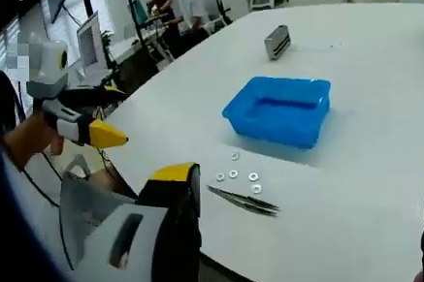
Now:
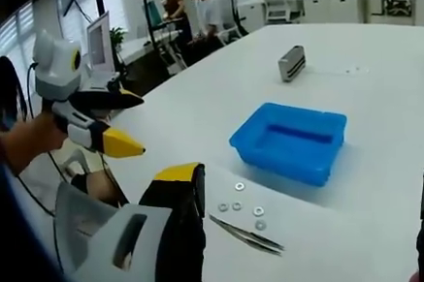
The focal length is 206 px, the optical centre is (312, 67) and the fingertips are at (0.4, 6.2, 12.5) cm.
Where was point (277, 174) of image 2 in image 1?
[268, 142]
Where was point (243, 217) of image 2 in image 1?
[239, 184]
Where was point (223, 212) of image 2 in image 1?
[220, 182]
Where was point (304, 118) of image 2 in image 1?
[291, 88]
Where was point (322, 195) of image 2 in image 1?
[312, 156]
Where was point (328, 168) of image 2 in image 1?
[316, 132]
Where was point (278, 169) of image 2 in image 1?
[269, 136]
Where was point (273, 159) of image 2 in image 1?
[264, 128]
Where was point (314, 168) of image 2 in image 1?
[303, 133]
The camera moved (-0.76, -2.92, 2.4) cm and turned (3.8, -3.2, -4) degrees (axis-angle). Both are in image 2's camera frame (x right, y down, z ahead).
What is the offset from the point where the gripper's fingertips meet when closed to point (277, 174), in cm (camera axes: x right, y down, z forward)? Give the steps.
In image 1: (268, 142)
Lens distortion: too large to triangulate
Depth by eye ≈ 29.2 cm
Right of the camera ≈ -5.6 cm
Down from the camera ≈ 17.0 cm
From the fingertips = (right, down, depth) − fingertips = (-5.6, 17.0, 29.2) − (0.4, 6.2, 12.5) = (-6.0, 10.8, 16.7) cm
Between the fingers? no
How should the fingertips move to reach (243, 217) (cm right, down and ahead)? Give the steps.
In image 1: (239, 184)
Lens distortion: too large to triangulate
Depth by eye ≈ 21.9 cm
Right of the camera ≈ -9.6 cm
Down from the camera ≈ 21.0 cm
From the fingertips = (right, down, depth) − fingertips = (-9.6, 21.0, 21.9) − (0.4, 6.2, 12.5) = (-10.0, 14.8, 9.4) cm
Between the fingers? no
